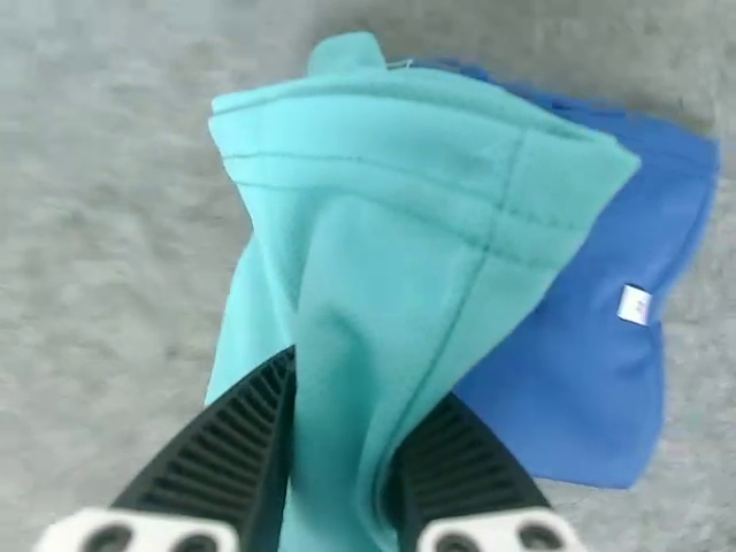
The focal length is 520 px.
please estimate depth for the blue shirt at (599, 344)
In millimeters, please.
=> 221 millimeters
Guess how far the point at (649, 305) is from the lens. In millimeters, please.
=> 221 millimeters
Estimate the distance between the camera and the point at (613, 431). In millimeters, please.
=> 225 millimeters
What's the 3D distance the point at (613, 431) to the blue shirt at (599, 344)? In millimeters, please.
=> 39 millimeters
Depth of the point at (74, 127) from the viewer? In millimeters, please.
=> 224 millimeters
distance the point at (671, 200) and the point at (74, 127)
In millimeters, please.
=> 254 millimeters
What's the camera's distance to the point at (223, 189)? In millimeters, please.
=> 231 millimeters
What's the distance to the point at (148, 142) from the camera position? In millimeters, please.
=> 227 millimeters
